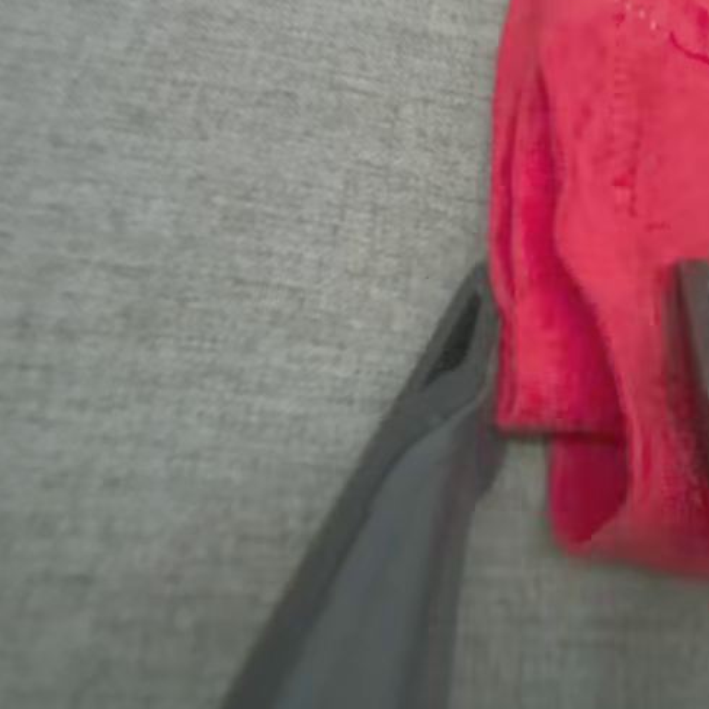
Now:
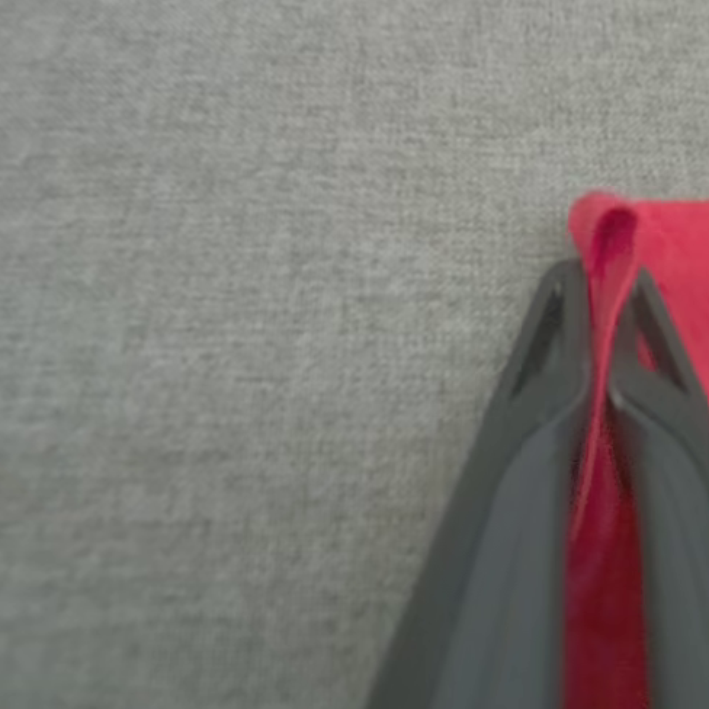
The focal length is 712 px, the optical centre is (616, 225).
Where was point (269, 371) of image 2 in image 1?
out of view
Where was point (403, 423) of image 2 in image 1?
out of view
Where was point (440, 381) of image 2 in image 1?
out of view
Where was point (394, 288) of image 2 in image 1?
out of view
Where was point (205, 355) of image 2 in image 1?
out of view
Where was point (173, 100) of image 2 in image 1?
out of view
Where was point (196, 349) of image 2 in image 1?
out of view
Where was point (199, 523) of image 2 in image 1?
out of view
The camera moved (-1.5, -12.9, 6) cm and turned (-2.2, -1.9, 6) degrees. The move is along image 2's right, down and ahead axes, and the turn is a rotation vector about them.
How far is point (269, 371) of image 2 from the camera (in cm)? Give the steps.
Match in image 1: out of view, so can't triangulate
Depth by eye: about 9.1 cm
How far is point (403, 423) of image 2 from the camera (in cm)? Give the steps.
Match in image 1: out of view, so can't triangulate
Depth by eye: about 9.1 cm
